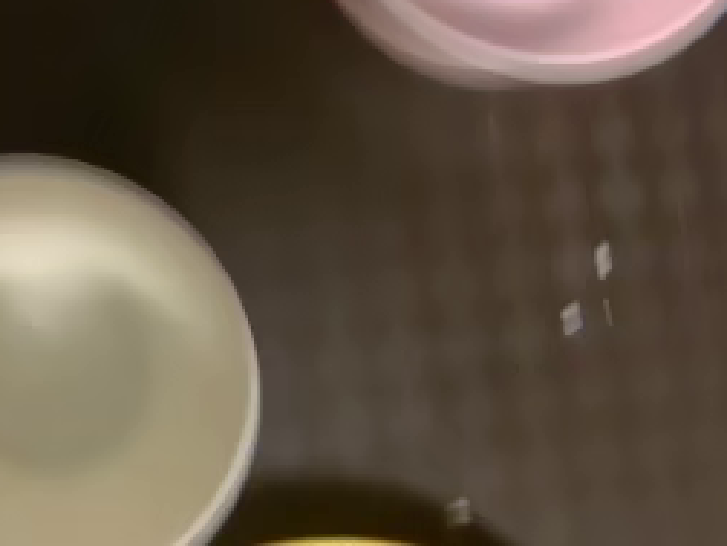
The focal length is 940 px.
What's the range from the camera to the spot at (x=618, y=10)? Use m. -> 0.249
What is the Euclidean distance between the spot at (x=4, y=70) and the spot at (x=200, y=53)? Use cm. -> 5.1
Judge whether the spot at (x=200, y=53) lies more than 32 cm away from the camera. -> No
